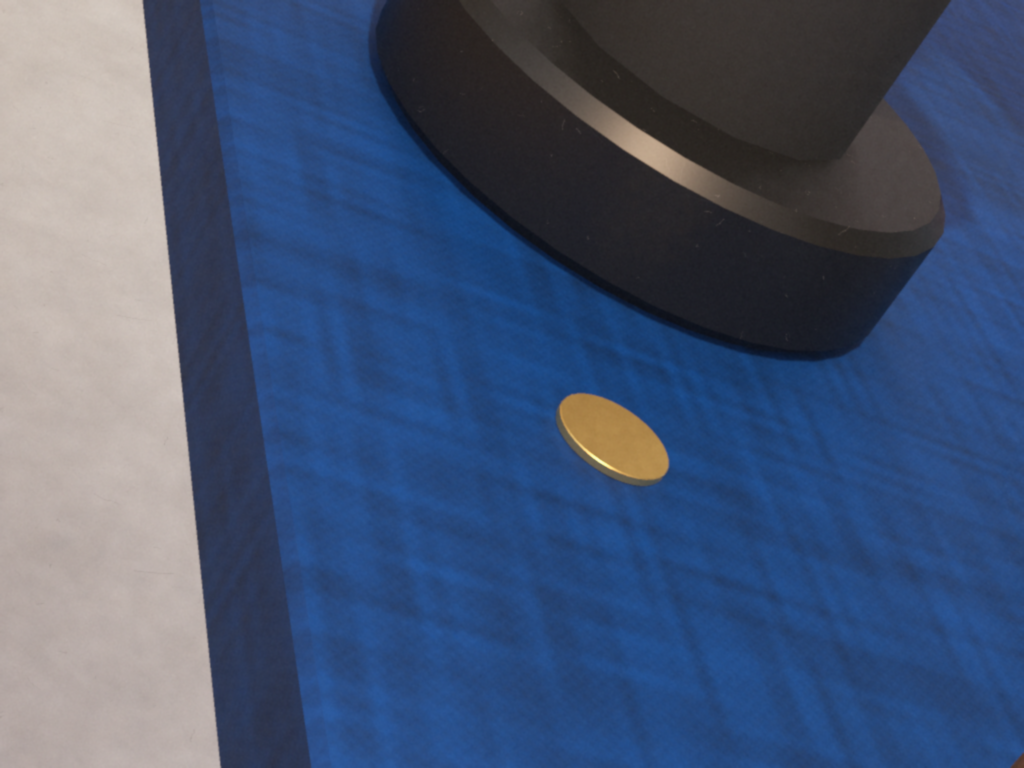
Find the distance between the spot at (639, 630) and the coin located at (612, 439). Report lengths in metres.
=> about 0.05 m
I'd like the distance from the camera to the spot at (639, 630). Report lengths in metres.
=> about 0.37 m
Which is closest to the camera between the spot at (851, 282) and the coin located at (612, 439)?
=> the coin located at (612, 439)
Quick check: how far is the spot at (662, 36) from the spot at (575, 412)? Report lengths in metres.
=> about 0.10 m
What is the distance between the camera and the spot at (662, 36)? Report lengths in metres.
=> about 0.46 m
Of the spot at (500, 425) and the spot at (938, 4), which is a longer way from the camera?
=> the spot at (938, 4)
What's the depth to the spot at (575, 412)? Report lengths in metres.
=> about 0.41 m
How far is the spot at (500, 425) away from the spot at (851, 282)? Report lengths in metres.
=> about 0.11 m
